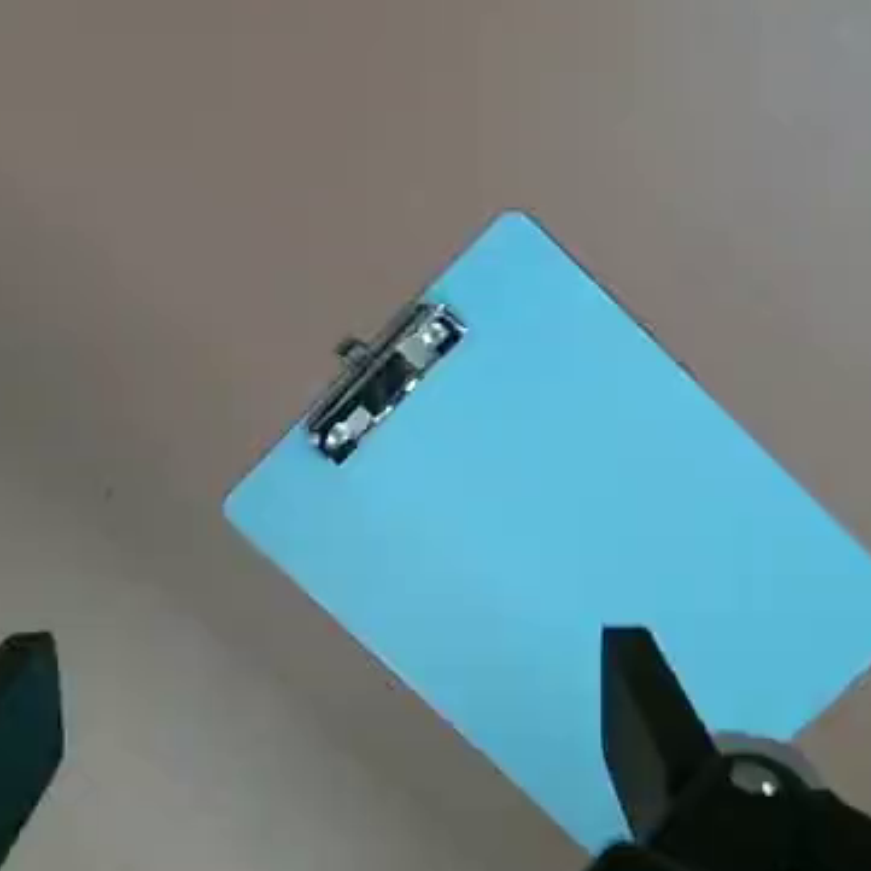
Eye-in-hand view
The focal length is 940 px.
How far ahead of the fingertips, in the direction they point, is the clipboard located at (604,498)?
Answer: 12.9 inches
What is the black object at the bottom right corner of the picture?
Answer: It is one of the gripper's fingers.
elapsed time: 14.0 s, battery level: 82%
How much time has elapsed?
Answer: The elapsed time is 14.0 s.
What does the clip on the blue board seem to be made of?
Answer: The clip seems to be made of shiny metal.
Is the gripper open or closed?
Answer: The gripper is open, with its two fingers wide apart.
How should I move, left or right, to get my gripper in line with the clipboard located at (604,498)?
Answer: Right
